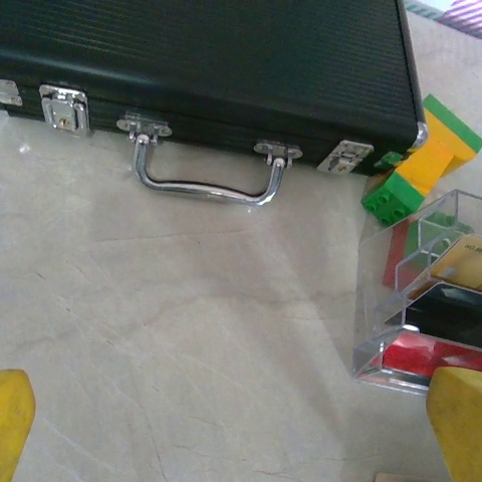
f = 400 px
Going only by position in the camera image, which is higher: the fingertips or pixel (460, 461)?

The fingertips are higher in the camera image.

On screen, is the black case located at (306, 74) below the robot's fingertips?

No.

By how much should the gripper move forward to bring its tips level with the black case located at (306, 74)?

Roughly 21.5cm ahead of the tips.

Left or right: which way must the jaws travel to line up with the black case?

Right.

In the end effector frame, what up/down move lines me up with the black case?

Around 5.8cm up, I think.

